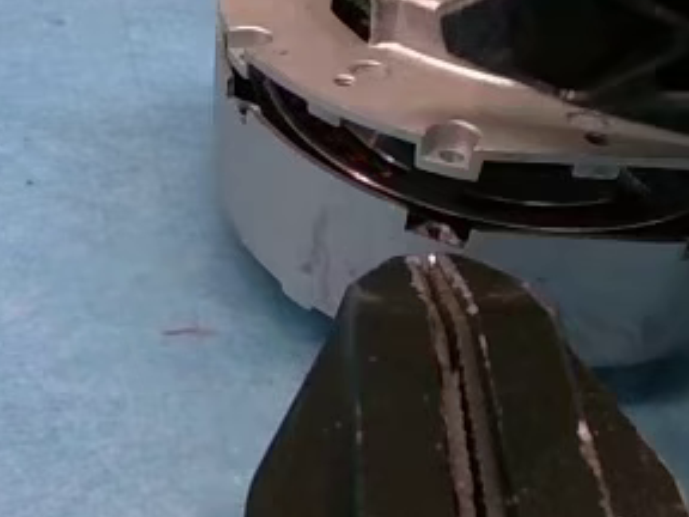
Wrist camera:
- how far away is the spot at pixel (x=537, y=130) from the camera in this shot
- Roughly 12.0 centimetres
- the spot at pixel (x=46, y=178) or the spot at pixel (x=441, y=321) nearer to camera
- The spot at pixel (x=441, y=321)
- The spot at pixel (x=68, y=345) — depth?
- Roughly 14.8 centimetres
- Measure the spot at pixel (x=183, y=508) to the spot at pixel (x=113, y=259), straight line.
- Roughly 5.2 centimetres
